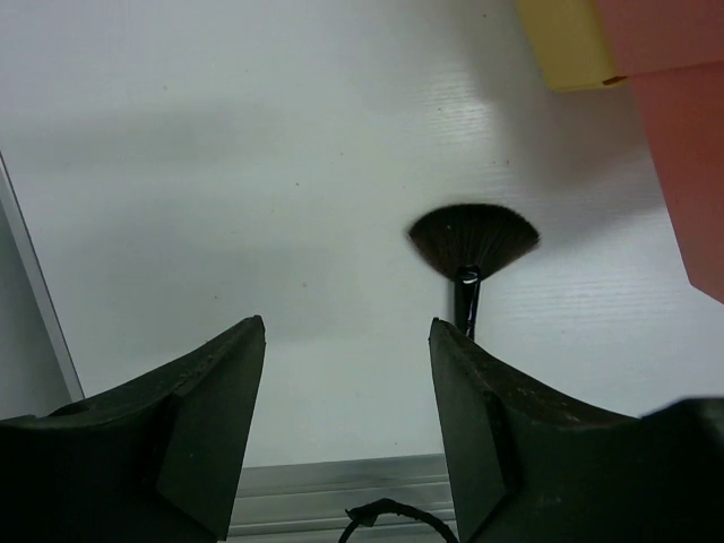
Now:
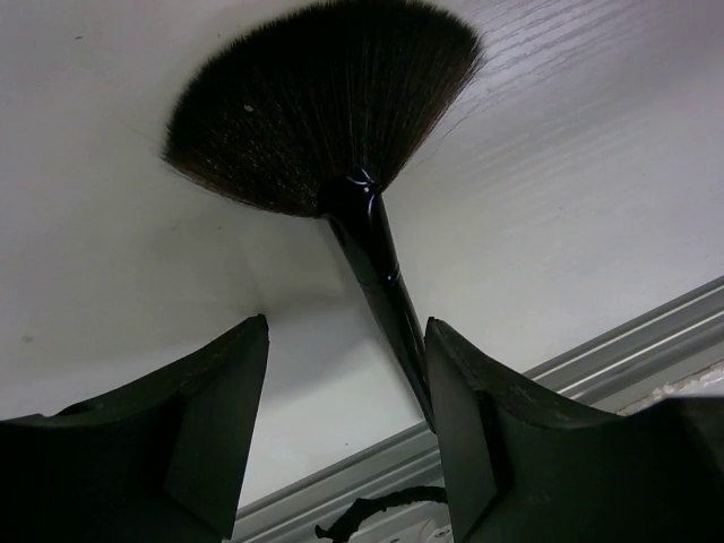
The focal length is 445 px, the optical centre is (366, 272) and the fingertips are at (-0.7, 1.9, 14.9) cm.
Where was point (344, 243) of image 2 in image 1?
[456, 297]
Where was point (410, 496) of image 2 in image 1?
[420, 511]
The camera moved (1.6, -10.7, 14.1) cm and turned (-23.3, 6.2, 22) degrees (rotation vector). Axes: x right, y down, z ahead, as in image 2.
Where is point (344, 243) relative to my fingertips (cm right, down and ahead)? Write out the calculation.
In image 1: (456, 297)
Lens distortion: small
Without the rotation = (456, 297) rotated by (23.3, -6.2, -22) degrees = (379, 85)
Shift in y = 85 - 243 = -158 px
Pixels from centre = 85 - 272 = -187 px
Depth = (focal length * move down - pixels from centre * move ahead) / shift = (445 * (-10.7) - (-187) * 14.1) / (-158) = (-4761.5 - (-2636.7)) / (-158) = -2124.8 / (-158) = 13.4 cm
Right of the camera = (x - centre x) * depth / focal length = (344 - 366) * 13.4 / 445 = -0.7 cm
Down from the camera = (y - centre y) * depth / focal length = (243 - 272) * 13.4 / 445 = -0.9 cm
Offset = (right, down, depth) - fingertips = (-0.7, -0.9, 13.4) - (-0.7, 1.9, 14.9) = (0.0, -2.8, -1.5) cm
Between the fingers? no
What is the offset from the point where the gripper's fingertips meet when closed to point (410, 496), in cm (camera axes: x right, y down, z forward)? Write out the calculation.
In image 1: (420, 511)
Lens distortion: small
Without the rotation = (420, 511) rotated by (23.3, -6.2, -22) degrees = (412, 289)
Shift in y = 289 - 496 = -207 px
Pixels from centre = 289 - 272 = 17 px
Depth = (focal length * move down - pixels from centre * move ahead) / shift = (445 * (-10.7) - 17 * 14.1) / (-207) = (-4761.5 - 239.7) / (-207) = -5001.2 / (-207) = 24.2 cm
Right of the camera = (x - centre x) * depth / focal length = (410 - 366) * 24.2 / 445 = 2.4 cm
Down from the camera = (y - centre y) * depth / focal length = (496 - 272) * 24.2 / 445 = 12.2 cm
Offset = (right, down, depth) - fingertips = (2.4, 12.2, 24.2) - (-0.7, 1.9, 14.9) = (3.1, 10.3, 9.3) cm
Between the fingers? no
